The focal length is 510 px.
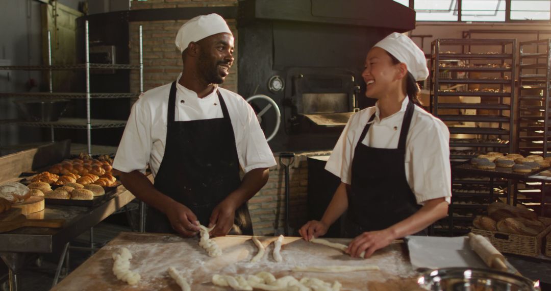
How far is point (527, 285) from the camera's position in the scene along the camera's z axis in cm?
126

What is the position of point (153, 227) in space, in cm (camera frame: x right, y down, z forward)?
(-54, 36, 226)

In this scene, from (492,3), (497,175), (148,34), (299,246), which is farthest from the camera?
(492,3)

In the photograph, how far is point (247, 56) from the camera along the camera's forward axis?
5.20 m

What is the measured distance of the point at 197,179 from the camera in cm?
224

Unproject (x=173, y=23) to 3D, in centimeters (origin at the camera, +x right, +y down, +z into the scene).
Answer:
(-105, -125, 520)

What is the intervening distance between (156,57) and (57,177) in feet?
7.75

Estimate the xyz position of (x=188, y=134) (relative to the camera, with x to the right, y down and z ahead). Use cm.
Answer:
(-38, -5, 222)

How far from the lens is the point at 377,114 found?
2.13 metres

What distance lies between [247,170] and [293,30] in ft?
10.7

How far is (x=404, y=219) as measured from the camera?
1.99 metres

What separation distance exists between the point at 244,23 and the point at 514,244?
3.14m

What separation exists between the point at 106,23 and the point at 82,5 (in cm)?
202

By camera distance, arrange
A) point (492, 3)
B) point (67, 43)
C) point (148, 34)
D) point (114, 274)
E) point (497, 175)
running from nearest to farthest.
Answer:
1. point (114, 274)
2. point (497, 175)
3. point (148, 34)
4. point (67, 43)
5. point (492, 3)

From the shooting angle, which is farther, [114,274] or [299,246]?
[299,246]

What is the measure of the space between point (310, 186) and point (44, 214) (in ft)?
10.5

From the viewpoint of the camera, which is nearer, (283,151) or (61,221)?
(61,221)

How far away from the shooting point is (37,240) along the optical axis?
7.00ft

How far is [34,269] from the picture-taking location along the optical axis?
4.16 m

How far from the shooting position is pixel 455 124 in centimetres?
944

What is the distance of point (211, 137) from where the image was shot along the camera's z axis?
2275 millimetres

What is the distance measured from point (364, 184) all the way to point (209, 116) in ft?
2.47

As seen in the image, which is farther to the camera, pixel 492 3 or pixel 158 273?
pixel 492 3
